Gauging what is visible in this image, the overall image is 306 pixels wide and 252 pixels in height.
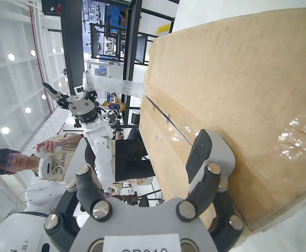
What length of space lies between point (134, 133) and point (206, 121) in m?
1.434

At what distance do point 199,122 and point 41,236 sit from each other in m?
0.556

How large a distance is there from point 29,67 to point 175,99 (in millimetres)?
5553

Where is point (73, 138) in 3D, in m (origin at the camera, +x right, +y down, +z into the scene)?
(-0.632, 0.115, 0.910)

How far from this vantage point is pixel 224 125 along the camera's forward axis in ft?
0.315

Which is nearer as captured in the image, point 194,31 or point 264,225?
point 264,225

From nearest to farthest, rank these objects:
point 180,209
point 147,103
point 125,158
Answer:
1. point 180,209
2. point 147,103
3. point 125,158

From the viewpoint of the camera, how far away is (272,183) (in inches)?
2.55

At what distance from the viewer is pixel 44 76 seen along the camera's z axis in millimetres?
3922

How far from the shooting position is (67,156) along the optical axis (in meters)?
0.826

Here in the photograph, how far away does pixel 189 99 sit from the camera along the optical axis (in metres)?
0.139

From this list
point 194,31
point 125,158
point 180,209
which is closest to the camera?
point 180,209

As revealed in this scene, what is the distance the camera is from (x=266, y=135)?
0.226 feet

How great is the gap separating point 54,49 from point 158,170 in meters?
5.847

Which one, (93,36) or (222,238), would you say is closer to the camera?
(222,238)

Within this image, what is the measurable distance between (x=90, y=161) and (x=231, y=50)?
145 mm

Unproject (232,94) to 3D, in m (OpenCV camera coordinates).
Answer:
(0.064, -0.023, 0.090)

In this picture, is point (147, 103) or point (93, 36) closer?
point (147, 103)

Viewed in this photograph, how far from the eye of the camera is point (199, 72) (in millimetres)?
124

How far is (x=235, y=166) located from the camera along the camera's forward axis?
0.086 meters

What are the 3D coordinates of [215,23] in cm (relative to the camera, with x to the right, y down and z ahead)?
(5.9, -9.5, 10.1)

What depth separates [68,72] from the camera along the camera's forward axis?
0.599 meters

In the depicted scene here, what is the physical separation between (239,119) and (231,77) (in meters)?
0.035
